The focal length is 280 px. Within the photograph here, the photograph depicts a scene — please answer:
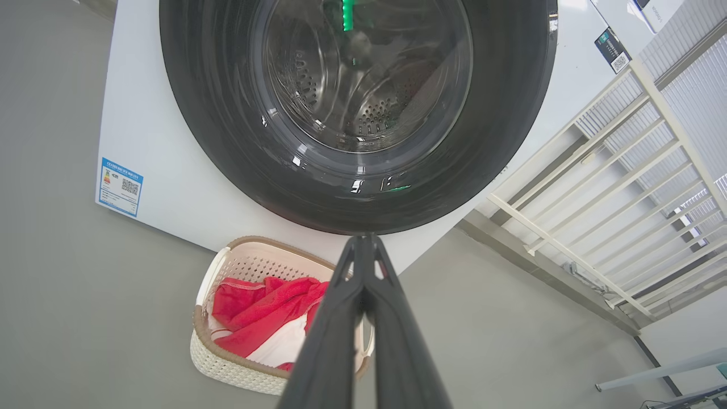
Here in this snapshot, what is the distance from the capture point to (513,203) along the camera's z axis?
62.60 inches

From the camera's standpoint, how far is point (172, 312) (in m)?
0.45

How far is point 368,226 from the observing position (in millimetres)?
460

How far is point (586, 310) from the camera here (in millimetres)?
1703

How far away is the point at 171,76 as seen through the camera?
333mm

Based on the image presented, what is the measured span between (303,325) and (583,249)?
6.161 feet

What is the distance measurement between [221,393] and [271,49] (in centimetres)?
51.1

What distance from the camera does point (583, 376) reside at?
112.3 cm

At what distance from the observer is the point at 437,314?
0.86 m

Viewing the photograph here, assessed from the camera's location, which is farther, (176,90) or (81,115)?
(81,115)

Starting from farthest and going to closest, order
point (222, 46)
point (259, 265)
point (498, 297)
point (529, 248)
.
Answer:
1. point (529, 248)
2. point (498, 297)
3. point (259, 265)
4. point (222, 46)

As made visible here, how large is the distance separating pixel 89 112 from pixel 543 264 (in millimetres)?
2102

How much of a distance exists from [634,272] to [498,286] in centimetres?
121.7

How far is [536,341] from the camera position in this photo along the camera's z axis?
1.11 meters

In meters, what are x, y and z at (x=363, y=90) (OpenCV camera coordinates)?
(0.000, -0.164, 0.413)

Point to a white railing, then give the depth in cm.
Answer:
(624, 171), 134.2 cm

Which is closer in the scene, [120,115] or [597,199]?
[120,115]

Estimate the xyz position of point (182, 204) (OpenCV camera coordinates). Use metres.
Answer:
(-0.324, 0.009, 0.485)
